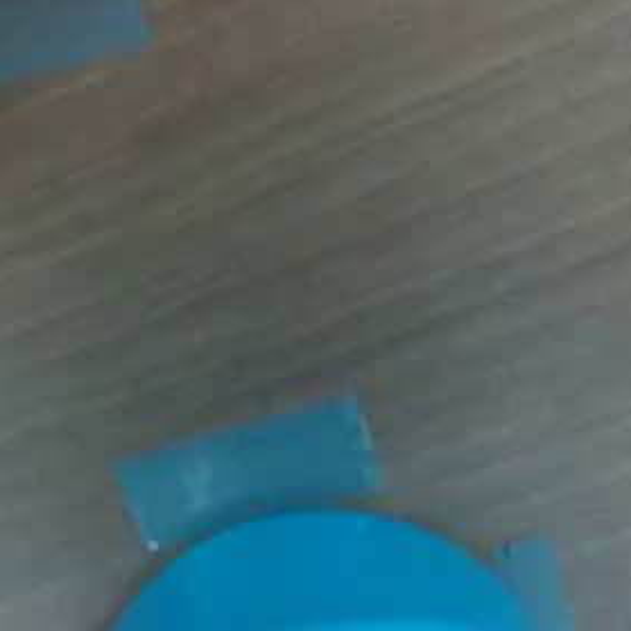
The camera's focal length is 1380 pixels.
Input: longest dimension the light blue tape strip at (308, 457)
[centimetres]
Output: 4 cm
